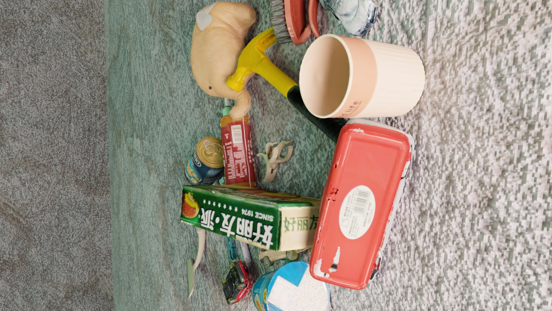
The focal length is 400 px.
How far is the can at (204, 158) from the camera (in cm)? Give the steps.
Edge pixels: (205, 137), (205, 184)
Actual span across the view ≈ 10.4 cm
Span in the image = 184 - 137 = 47 px
Distance = focal length · actual span / span in the image = 400 · 10.4 / 47 = 88.5 cm
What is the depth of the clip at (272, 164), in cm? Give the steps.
Edge pixels: (292, 142), (263, 179)
Actual span across the view ≈ 7.9 cm
Span in the image = √((292 - 263)² + (179 - 142)²) = 47 px
Distance = focal length · actual span / span in the image = 400 · 7.9 / 47 = 67.2 cm
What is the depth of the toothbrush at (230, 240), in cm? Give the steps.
Edge pixels: (223, 176), (246, 263)
Actual span across the view ≈ 18.5 cm
Span in the image = √((246 - 223)² + (263 - 176)²) = 90 px
Distance = focal length · actual span / span in the image = 400 · 18.5 / 90 = 82.2 cm
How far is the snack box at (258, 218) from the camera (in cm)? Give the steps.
Edge pixels: (181, 205), (315, 228)
Actual span across the view ≈ 20.4 cm
Span in the image = √((315 - 181)² + (228 - 205)²) = 136 px
Distance = focal length · actual span / span in the image = 400 · 20.4 / 136 = 60.0 cm
